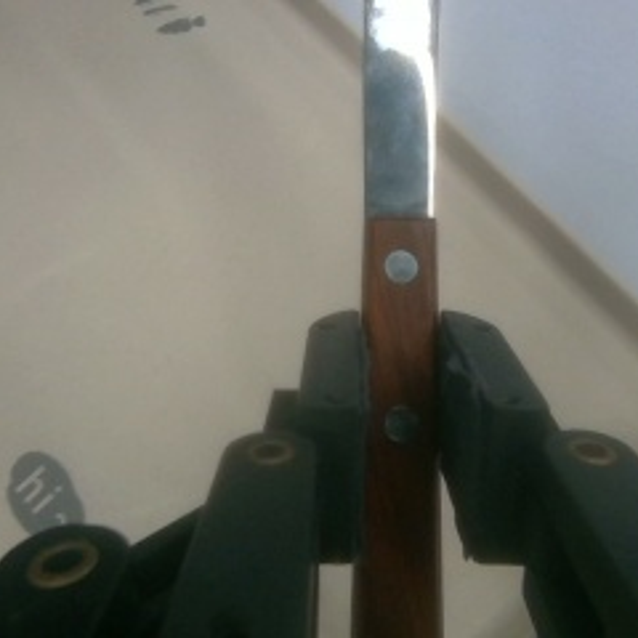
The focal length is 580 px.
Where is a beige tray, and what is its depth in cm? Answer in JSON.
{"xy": [73, 176], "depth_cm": 21.7}
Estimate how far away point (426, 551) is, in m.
0.09
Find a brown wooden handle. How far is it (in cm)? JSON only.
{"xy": [397, 596], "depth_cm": 8.4}
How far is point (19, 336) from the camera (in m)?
0.20
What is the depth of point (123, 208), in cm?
21.2
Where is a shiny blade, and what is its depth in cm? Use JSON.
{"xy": [413, 86], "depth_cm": 9.0}
